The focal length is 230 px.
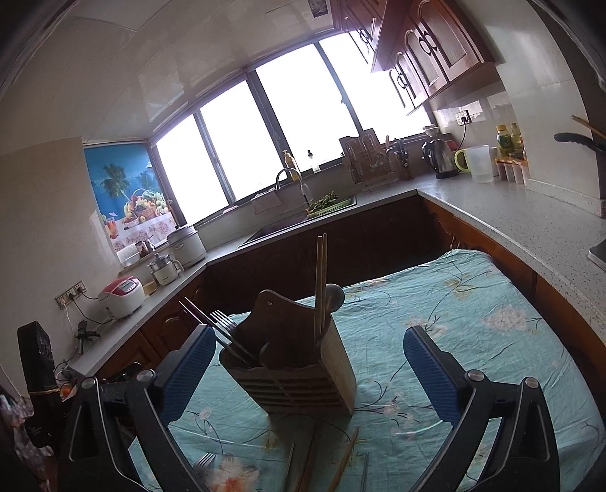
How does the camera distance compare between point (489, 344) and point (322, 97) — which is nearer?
point (489, 344)

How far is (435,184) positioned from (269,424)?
4.048ft

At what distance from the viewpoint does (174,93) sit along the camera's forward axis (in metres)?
1.427

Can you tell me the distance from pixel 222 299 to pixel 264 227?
26.68 inches

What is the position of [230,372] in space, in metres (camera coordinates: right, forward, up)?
(-0.105, 0.277, -0.153)

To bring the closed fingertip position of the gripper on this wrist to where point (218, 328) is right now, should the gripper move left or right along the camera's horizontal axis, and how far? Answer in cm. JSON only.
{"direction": "left", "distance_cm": 12.5}

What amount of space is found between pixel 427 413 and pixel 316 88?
2.129m

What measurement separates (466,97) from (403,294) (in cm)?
133.3

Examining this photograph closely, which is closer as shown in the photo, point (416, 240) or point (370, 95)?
point (416, 240)

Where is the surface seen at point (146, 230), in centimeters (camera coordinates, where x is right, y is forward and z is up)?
(-150.1, 178.3, 27.0)

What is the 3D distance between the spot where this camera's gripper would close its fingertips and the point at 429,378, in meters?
0.072

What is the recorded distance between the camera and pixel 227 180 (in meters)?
2.041

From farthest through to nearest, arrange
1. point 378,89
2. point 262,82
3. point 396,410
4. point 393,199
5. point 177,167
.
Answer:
1. point 177,167
2. point 262,82
3. point 378,89
4. point 393,199
5. point 396,410

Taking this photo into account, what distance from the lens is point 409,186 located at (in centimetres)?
121.6

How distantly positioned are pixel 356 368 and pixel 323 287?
0.625 ft

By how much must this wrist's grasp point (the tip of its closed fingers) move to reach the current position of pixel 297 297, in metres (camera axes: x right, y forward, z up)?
(-0.068, 1.374, -0.213)

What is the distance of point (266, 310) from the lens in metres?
0.296

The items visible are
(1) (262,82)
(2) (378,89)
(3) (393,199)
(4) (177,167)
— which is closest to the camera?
(3) (393,199)

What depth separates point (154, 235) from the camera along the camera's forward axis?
186.6 centimetres

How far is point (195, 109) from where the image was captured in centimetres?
175.3

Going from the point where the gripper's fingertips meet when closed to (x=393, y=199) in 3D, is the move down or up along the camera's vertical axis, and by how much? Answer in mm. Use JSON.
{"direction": "up", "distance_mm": 352}

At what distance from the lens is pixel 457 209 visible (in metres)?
0.635

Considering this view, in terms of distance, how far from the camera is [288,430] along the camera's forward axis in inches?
10.65

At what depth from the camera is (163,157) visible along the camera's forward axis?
202.3cm

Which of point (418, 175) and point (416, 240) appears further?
point (418, 175)

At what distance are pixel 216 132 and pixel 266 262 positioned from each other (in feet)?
4.747

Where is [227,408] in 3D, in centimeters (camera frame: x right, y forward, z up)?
(-14.5, 34.1, -27.0)
